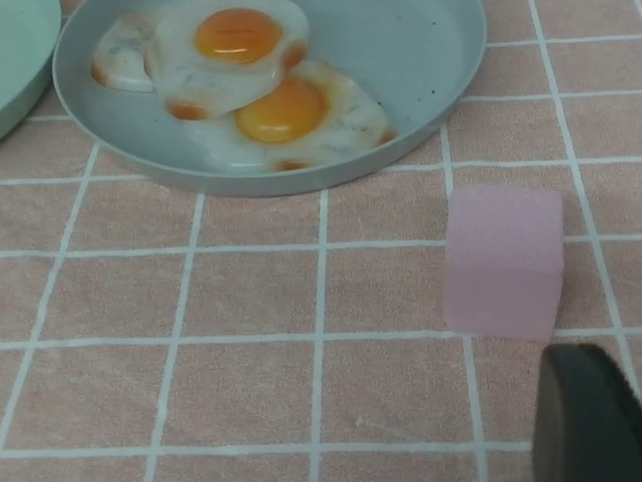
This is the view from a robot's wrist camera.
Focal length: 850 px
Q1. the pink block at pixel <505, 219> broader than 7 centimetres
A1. No.

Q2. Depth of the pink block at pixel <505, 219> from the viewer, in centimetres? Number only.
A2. 26.6

